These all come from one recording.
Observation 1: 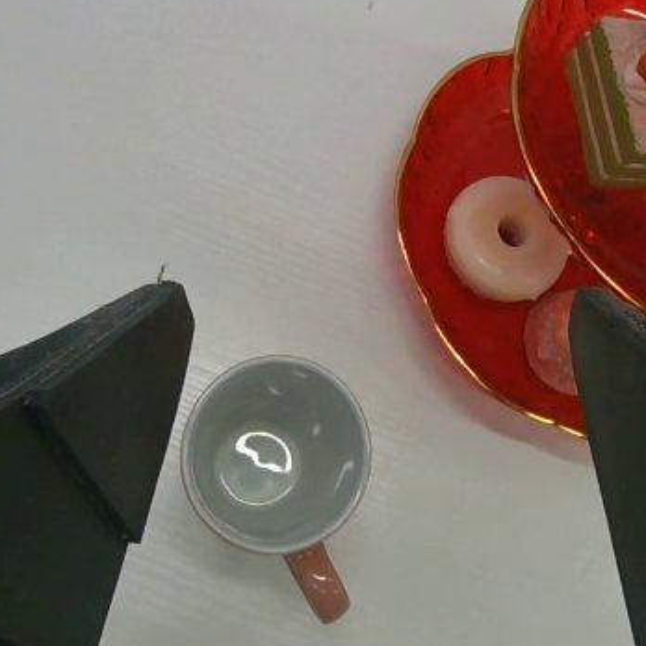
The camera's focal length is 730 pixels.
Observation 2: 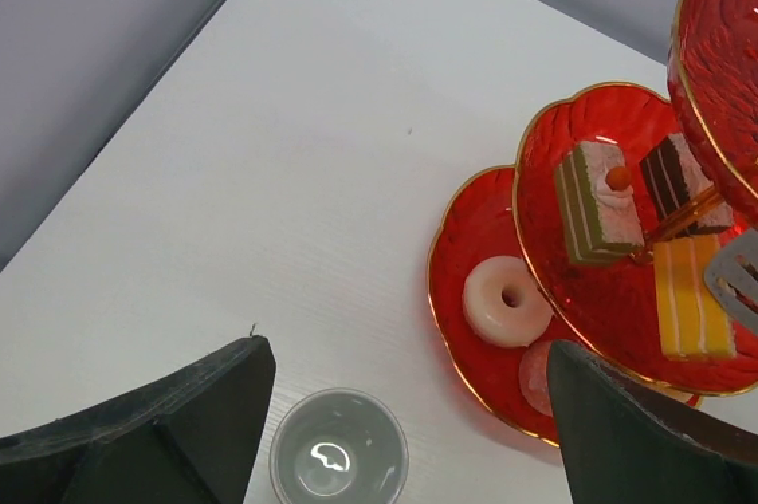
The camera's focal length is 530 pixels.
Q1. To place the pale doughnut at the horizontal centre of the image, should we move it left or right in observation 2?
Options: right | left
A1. left

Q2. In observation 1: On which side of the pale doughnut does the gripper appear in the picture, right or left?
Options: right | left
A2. left

